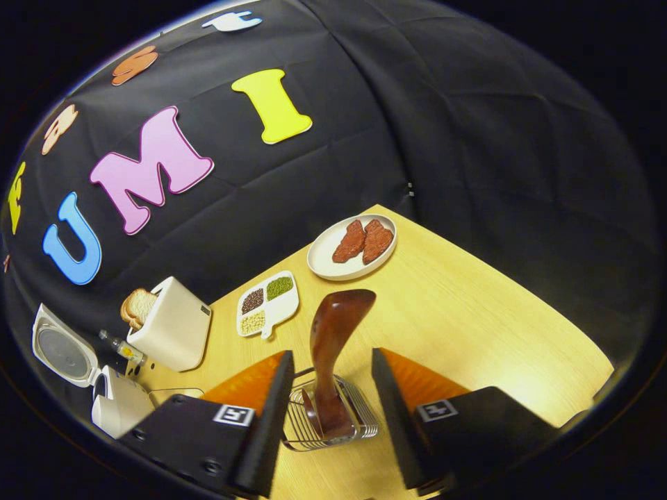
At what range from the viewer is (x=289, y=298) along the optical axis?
16.21 inches

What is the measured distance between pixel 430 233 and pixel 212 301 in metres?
0.687

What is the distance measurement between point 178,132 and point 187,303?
534 mm

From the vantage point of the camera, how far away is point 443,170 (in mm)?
623

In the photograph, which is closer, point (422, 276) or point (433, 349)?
point (433, 349)

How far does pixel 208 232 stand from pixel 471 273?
0.649 meters

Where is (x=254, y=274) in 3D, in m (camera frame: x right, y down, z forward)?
(-0.254, 0.090, 0.682)

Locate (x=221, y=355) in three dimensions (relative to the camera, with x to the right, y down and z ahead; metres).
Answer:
(-0.229, 0.245, 0.364)

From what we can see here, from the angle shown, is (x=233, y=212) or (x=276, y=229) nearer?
(x=233, y=212)

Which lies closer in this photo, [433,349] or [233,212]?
[433,349]

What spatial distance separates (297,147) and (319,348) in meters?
0.631

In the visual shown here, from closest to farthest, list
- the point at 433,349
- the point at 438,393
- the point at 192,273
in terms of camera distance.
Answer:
the point at 438,393 → the point at 433,349 → the point at 192,273

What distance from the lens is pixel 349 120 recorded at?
60.8 centimetres

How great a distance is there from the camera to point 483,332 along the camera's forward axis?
0.199 meters

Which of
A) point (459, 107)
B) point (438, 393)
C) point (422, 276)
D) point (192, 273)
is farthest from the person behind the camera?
point (192, 273)

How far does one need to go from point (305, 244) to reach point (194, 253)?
35.8 cm

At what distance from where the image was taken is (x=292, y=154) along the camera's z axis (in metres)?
0.591

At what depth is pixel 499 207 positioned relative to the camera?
1.742 feet

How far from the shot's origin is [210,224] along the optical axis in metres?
0.572

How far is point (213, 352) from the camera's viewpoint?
1.250 feet

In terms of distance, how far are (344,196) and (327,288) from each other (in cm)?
41.3

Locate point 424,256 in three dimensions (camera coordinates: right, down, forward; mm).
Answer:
(150, 12, 346)

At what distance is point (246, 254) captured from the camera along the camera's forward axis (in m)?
0.650
